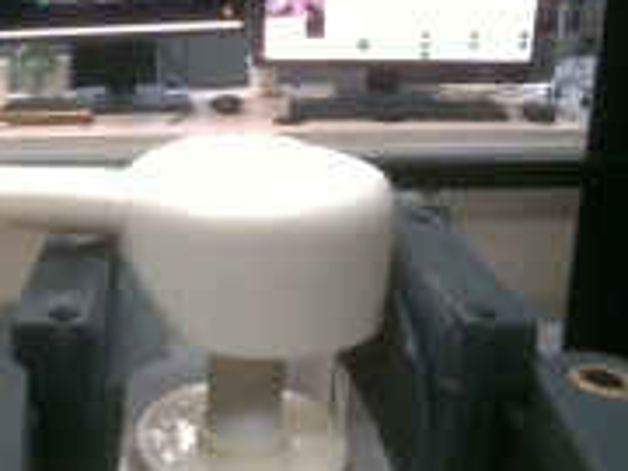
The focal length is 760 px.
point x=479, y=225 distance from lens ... 5 feet.
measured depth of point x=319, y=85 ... 6 feet.
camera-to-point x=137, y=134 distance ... 5 feet.
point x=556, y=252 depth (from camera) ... 5 feet.
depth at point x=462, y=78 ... 6 feet.
